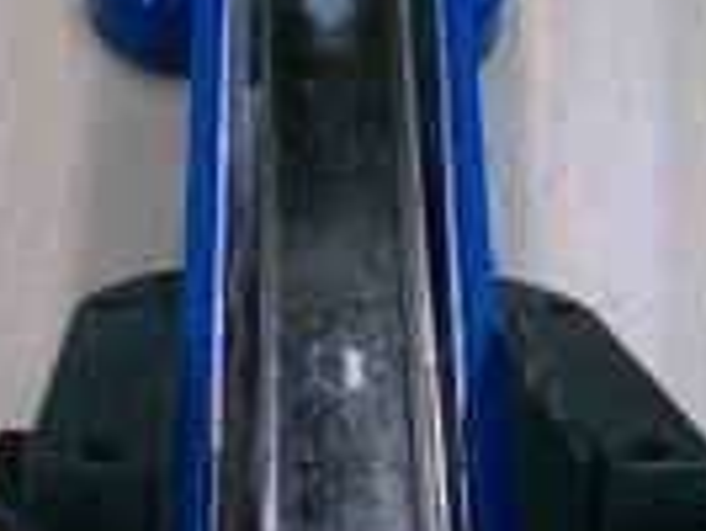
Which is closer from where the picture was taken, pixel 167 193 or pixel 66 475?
pixel 66 475

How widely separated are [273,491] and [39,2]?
0.082 metres

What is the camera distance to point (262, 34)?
0.103 metres

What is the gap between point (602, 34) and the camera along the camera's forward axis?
0.152 metres

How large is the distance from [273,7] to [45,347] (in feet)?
0.149

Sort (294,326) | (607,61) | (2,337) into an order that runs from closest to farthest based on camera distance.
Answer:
(294,326) < (2,337) < (607,61)

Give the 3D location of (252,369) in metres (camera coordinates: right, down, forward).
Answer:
(-0.008, 0.008, 0.089)

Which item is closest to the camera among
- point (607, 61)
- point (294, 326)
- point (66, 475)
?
point (66, 475)

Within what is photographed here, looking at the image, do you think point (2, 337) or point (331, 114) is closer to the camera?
point (331, 114)

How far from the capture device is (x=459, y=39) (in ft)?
0.333

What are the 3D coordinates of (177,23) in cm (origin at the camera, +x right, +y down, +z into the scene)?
(-2.0, -2.7, 13.4)

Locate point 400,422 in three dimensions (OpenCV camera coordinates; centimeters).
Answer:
(0.3, 1.2, 8.9)

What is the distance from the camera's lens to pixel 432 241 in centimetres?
9.5

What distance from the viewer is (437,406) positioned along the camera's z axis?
89mm

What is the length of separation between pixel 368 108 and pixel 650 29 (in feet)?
0.214

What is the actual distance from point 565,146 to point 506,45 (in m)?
0.015

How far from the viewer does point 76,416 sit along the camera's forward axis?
3.02 inches

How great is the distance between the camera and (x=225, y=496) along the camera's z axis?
0.084 metres

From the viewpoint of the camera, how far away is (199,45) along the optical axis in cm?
10.0

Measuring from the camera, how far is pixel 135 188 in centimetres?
13.3

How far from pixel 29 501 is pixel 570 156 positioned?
90 millimetres

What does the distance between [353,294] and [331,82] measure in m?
0.020

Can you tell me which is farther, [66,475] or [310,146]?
[310,146]
